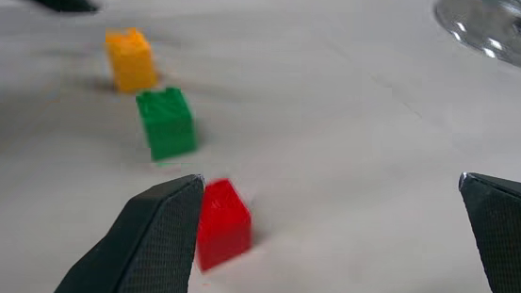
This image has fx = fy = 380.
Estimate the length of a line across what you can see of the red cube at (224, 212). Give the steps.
True size ≈ 4.6 cm
Endpoints: (224, 178), (224, 262)
Size in pixels = 262 - 178 = 84 px
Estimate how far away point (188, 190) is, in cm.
9.0
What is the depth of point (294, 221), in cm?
23.2
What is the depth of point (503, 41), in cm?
43.8
